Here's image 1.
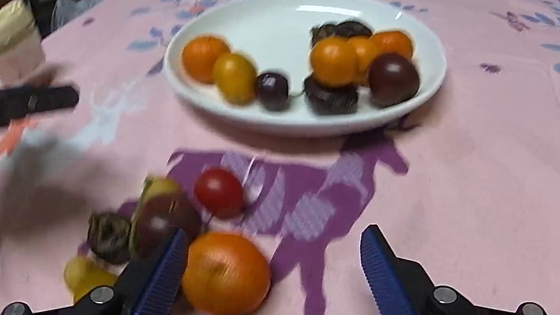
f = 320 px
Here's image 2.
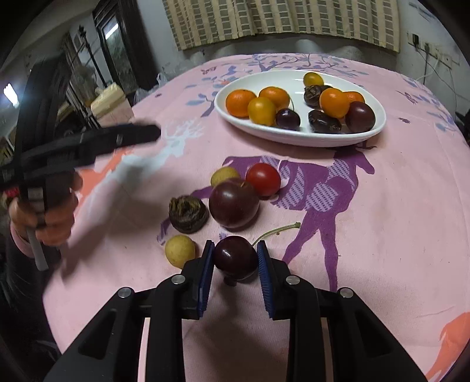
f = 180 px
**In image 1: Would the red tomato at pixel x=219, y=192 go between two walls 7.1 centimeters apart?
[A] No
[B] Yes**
[B]

